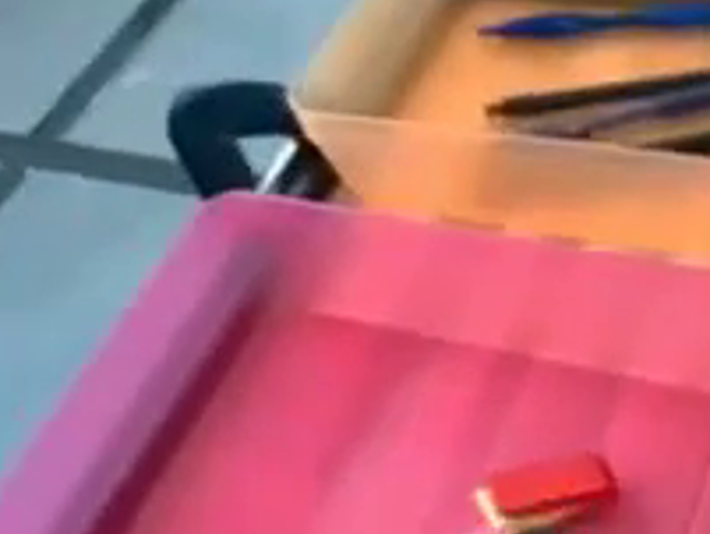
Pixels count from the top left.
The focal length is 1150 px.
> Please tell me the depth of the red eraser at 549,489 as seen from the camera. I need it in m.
0.425 m
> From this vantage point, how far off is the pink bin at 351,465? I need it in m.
0.490 m
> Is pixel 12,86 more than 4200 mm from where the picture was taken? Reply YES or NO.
NO
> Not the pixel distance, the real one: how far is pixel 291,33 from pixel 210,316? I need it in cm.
189.7 cm
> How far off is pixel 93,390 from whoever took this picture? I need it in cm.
49.6 cm
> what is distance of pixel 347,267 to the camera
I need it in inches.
20.5 in
